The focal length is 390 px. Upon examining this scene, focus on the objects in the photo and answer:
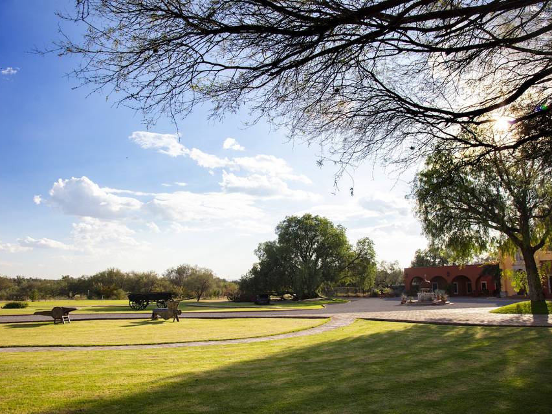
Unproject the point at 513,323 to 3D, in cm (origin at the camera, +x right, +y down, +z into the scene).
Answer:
(838, 412, 1376)

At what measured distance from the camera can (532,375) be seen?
6.53m

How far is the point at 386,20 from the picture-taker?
15.5 feet

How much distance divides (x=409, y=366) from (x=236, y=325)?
9326 millimetres

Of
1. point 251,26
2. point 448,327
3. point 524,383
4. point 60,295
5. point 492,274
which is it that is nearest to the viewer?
point 251,26

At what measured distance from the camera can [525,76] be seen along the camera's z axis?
6.88 metres

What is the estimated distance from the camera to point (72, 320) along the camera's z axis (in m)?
17.6

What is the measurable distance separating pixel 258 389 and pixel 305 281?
127 feet

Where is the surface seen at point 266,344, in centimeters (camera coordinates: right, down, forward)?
(-24, 362, 1019)

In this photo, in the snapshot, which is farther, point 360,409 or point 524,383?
point 524,383

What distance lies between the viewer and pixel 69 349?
9.33m

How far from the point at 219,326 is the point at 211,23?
1208 cm

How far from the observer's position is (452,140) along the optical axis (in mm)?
7128

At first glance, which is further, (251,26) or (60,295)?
(60,295)

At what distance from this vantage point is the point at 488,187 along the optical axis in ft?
63.2

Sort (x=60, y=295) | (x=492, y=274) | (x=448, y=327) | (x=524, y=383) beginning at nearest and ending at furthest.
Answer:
(x=524, y=383) < (x=448, y=327) < (x=492, y=274) < (x=60, y=295)

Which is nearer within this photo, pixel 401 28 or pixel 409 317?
pixel 401 28

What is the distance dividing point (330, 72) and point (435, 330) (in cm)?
1000

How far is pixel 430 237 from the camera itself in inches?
847

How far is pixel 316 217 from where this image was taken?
49100 mm

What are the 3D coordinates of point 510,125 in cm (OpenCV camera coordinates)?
(422, -147, 701)

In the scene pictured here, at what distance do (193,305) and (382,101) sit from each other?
3117 cm

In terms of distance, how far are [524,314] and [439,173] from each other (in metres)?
14.8
